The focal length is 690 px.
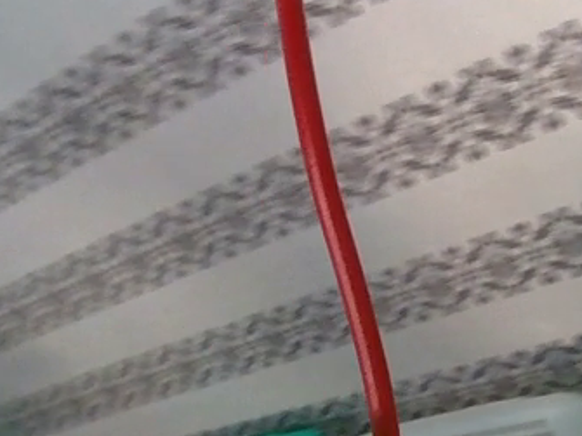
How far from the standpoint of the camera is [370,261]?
57.6 cm

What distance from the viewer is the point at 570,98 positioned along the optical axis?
1.435 feet

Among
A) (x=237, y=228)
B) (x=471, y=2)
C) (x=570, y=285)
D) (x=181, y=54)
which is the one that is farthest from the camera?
(x=237, y=228)

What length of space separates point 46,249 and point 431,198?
370mm

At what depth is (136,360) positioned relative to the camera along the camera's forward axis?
2.449 ft

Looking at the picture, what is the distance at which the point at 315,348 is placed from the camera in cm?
66.3

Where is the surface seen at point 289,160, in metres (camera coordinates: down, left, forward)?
(-0.044, 0.000, 0.534)

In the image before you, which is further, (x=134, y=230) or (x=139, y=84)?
(x=134, y=230)

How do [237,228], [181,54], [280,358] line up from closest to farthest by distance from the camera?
[181,54], [237,228], [280,358]

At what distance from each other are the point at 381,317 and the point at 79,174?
0.287 m

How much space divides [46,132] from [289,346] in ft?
0.950

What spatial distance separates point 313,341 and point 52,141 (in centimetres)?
29.0

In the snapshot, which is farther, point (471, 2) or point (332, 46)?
point (332, 46)

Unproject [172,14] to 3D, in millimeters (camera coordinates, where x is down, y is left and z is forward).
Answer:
(-140, 80, 484)

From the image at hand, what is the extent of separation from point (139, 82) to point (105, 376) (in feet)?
1.258

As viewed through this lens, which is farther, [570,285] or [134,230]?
[134,230]

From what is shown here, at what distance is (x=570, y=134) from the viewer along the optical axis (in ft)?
1.489

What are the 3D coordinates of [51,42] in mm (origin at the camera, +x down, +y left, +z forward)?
(-128, 173, 525)

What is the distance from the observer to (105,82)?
0.534 m

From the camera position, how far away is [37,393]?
833mm

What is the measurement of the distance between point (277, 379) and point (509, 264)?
286 mm

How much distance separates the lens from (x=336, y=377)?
684mm

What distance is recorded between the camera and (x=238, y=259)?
24.21 inches
